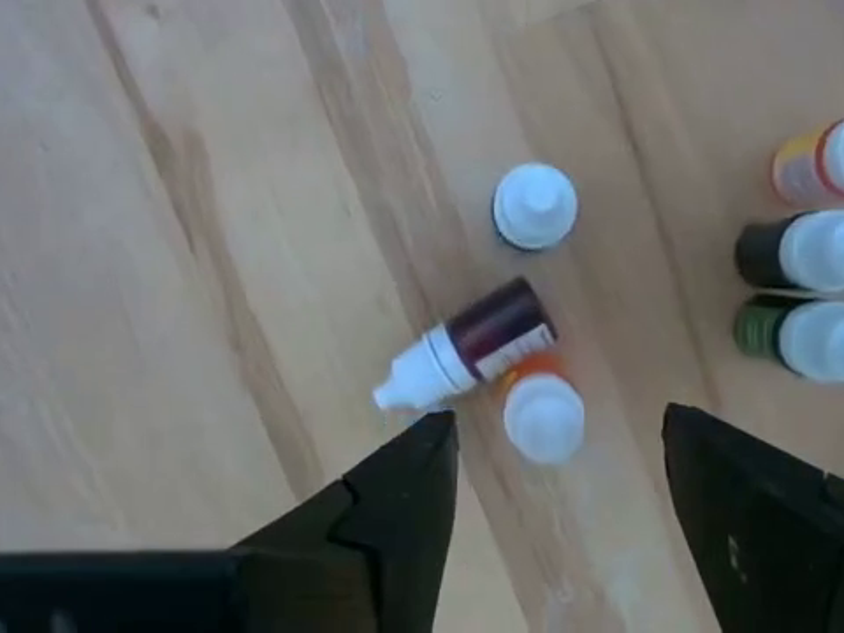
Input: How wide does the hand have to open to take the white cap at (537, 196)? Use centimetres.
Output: About 1.7 centimetres
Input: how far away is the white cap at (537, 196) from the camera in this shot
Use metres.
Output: About 0.112 metres
